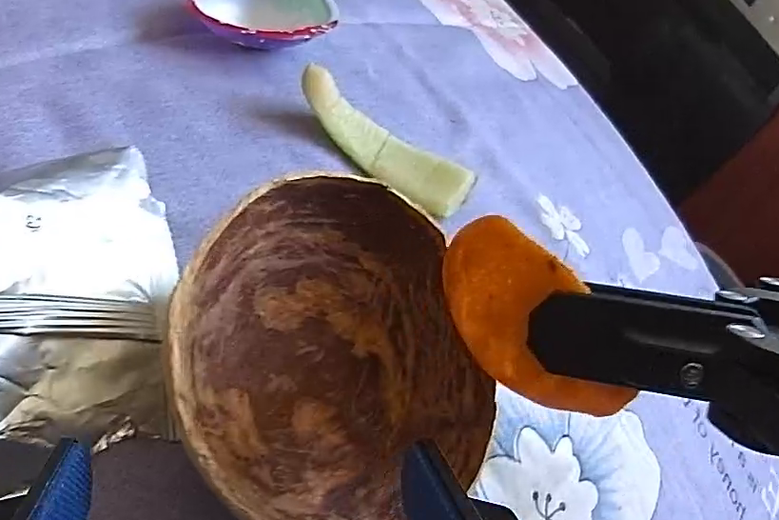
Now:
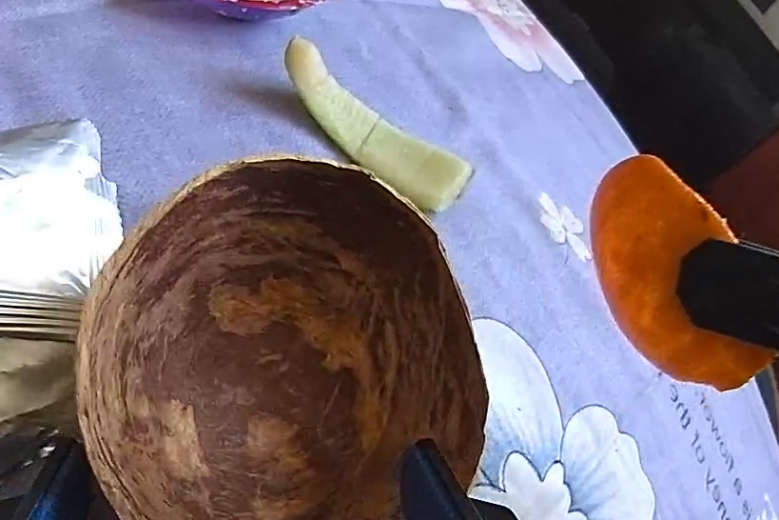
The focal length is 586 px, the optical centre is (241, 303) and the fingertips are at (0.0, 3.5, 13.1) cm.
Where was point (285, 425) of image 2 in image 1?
[324, 407]
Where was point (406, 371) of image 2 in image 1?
[423, 355]
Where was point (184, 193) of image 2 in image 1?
[240, 209]
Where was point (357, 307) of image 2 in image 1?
[377, 301]
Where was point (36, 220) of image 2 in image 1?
[101, 236]
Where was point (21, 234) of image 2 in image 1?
[89, 249]
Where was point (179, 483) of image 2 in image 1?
[244, 460]
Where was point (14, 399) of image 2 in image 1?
[90, 391]
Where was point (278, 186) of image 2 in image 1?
[309, 199]
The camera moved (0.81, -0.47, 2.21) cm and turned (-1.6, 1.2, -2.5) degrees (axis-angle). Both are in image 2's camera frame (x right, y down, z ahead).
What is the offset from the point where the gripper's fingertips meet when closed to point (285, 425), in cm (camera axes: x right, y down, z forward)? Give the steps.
Same point in image 1: (324, 407)
Lens distortion: small
Without the rotation = (324, 407) rotated by (1.6, -1.2, 2.5) degrees = (307, 393)
Disparity in y = 393 - 425 = -32 px
Pixels from centre = 393 - 303 = 90 px
Depth = (focal length * move down - pixels from centre * move ahead) / disparity = (586 * (-0.47) - 90 * 2.21) / (-32) = (-275.42 - 198.9) / (-32) = -474.32 / (-32) = 14.8 cm
Right of the camera = (x - centre x) * depth / focal length = (285 - 241) * 14.8 / 586 = 1.1 cm
Down from the camera = (y - centre y) * depth / focal length = (425 - 303) * 14.8 / 586 = 3.1 cm
Offset = (right, down, depth) - fingertips = (1.1, 3.1, 14.8) - (0.0, 3.5, 13.1) = (1.1, -0.4, 1.7) cm
Between the fingers? no
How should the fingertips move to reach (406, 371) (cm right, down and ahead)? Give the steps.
Same point in image 1: (423, 355)
Lens distortion: small
Without the rotation = (423, 355) rotated by (1.6, -1.2, 2.5) degrees = (407, 346)
Disparity in y = 346 - 371 = -25 px
Pixels from centre = 346 - 303 = 43 px
Depth = (focal length * move down - pixels from centre * move ahead) / disparity = (586 * (-0.47) - 43 * 2.21) / (-25) = (-275.42 - 95.03) / (-25) = -370.45 / (-25) = 14.8 cm
Right of the camera: about 4.3 cm
Down from the camera: about 1.8 cm
Offset = (right, down, depth) - fingertips = (4.3, 1.8, 14.8) - (0.0, 3.5, 13.1) = (4.3, -1.7, 1.7) cm
Between the fingers? no
